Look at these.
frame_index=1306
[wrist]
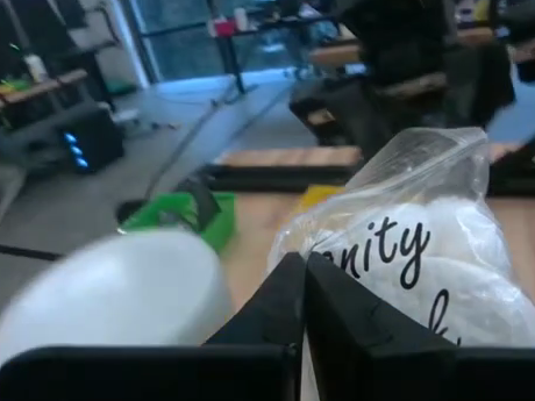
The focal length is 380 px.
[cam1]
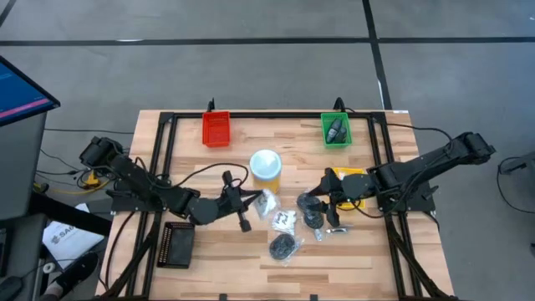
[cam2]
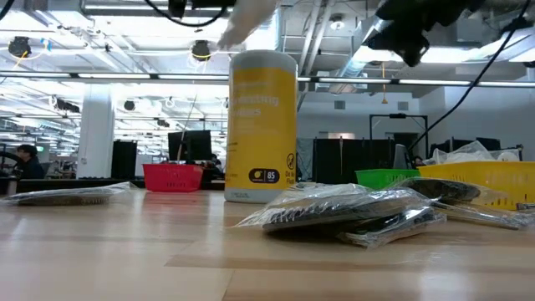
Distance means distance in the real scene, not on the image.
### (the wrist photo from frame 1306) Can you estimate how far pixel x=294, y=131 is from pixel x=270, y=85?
175 cm.

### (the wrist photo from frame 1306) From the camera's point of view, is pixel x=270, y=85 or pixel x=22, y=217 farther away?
Pixel x=270, y=85.

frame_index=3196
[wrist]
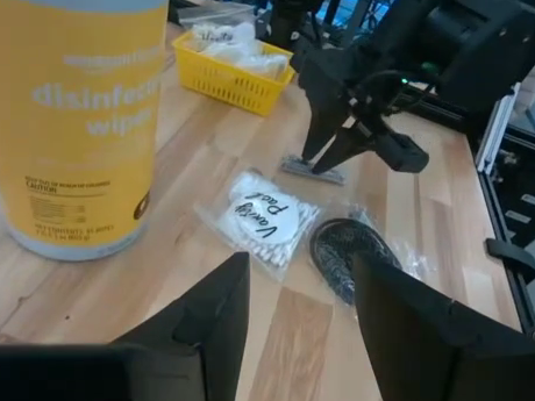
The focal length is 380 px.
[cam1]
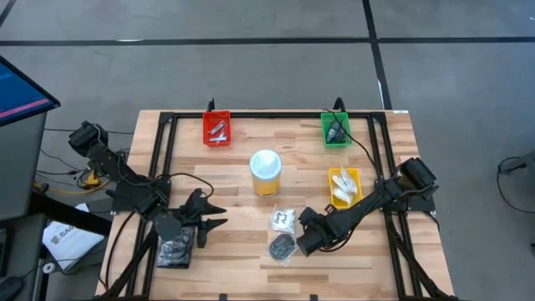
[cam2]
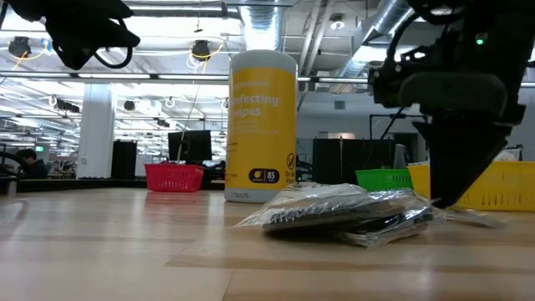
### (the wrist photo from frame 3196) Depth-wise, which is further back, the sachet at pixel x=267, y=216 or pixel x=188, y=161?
Pixel x=188, y=161.

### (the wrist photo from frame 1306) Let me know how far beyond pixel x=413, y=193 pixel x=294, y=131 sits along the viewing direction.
312 cm.

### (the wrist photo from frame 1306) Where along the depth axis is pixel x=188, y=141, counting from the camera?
370 cm.

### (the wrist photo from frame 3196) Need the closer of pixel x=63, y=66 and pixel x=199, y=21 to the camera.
Pixel x=63, y=66.

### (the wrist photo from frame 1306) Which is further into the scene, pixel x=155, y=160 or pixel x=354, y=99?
Pixel x=155, y=160.

